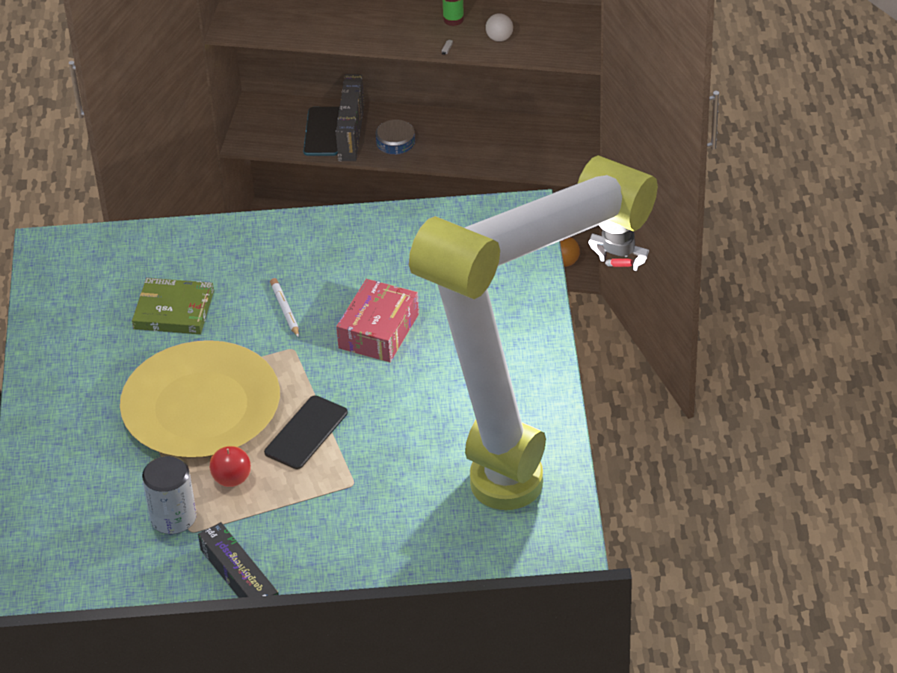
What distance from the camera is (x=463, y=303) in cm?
350.5

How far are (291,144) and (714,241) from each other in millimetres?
995

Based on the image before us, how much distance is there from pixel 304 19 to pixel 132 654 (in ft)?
6.58

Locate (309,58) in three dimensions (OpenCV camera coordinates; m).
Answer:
(-0.307, -0.614, 5.469)

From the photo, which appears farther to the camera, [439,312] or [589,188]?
[439,312]

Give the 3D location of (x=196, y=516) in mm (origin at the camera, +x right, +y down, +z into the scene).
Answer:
(-400, 285, 3926)

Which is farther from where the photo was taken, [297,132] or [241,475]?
[297,132]

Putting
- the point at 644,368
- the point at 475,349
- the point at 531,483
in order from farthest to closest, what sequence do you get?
1. the point at 644,368
2. the point at 531,483
3. the point at 475,349

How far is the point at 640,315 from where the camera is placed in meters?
5.32

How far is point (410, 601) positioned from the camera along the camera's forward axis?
11.635 feet

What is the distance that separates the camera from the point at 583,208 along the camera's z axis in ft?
12.08

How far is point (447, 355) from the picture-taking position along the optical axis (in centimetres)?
416.9

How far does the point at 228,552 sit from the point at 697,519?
1.49 meters

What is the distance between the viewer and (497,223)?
3527mm

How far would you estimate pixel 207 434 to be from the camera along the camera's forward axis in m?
4.05

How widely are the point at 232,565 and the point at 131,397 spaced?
0.43 m

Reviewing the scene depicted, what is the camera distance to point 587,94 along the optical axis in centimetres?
540.9
